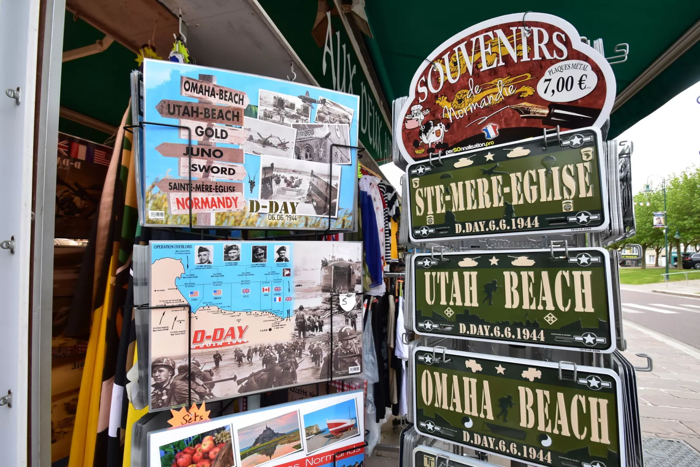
> Is it the point at (x=14, y=81) or the point at (x=232, y=332) that's farther from the camera? Reply in plain English.
Between the point at (x=14, y=81) and the point at (x=232, y=332), the more distant from the lens is the point at (x=232, y=332).
> Where along the depth axis is the license plate with star emblem at (x=516, y=298), counting from the camera in cm? Reply in plain English.
In camera coordinates, the license plate with star emblem at (x=516, y=298) has a depth of 59.5 centimeters.
> How far back is the red signboard at (x=504, y=86) relative to the point at (x=154, y=387), as seen by the camera in cm? Reply in plain English.
Relative to the camera, the red signboard at (x=504, y=86) is deeper than the point at (x=154, y=387) by 8.9 centimeters.
> Need depth of the point at (x=166, y=362) from the camera. Answer in cm. Reply in plain English.
In this image, the depth of the point at (x=166, y=362) is roughly 57.6 centimeters.
> Based on this photo, what's the distance between the point at (x=166, y=362) and the red signboard at (x=504, y=86) in cm? Reply in plain English.
A string stretched from the point at (x=166, y=362) to the red signboard at (x=504, y=86) would measure 64.1 centimeters.
> Give an estimate of the distance between the point at (x=232, y=332) and the license plate with star emblem at (x=516, y=298). Answer in cm. Reply in plain English.
The straight-line distance between the point at (x=232, y=332) and the license plate with star emblem at (x=516, y=298) is 40.8 centimeters.
